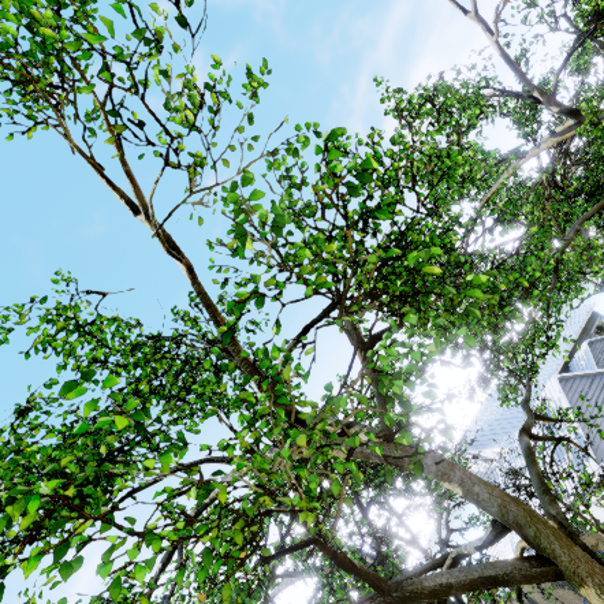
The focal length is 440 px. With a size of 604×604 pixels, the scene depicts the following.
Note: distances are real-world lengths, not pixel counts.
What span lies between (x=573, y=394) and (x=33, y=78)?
24314mm

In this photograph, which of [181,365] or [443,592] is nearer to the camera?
[443,592]

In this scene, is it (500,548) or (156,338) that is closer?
(156,338)

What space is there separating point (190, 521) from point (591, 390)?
23580 mm

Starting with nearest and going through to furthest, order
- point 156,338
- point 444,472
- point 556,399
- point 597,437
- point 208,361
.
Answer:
point 208,361 → point 444,472 → point 156,338 → point 597,437 → point 556,399

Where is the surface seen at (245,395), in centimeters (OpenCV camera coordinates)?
(-47, 79, 385)

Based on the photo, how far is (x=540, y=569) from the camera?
524 centimetres

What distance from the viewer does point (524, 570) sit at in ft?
17.3

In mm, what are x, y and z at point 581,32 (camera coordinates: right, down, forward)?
(7940, -7668, 11443)

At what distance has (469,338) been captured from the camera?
3435mm

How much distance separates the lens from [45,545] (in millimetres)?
6173

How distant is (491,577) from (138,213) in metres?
7.02

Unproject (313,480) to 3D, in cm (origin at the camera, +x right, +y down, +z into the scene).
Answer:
(12, 157, 401)

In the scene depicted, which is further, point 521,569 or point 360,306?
point 360,306

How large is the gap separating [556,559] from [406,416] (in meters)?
3.07

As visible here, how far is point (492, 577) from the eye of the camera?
5.37 metres

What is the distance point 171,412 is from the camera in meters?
6.28

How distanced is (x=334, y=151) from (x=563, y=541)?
537cm

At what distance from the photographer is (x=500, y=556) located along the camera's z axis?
30.9m

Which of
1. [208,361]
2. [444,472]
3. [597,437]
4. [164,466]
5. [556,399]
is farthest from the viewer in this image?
[556,399]

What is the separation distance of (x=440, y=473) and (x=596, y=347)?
28983mm

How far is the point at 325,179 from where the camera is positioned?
6969 mm

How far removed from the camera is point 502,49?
37.9 ft
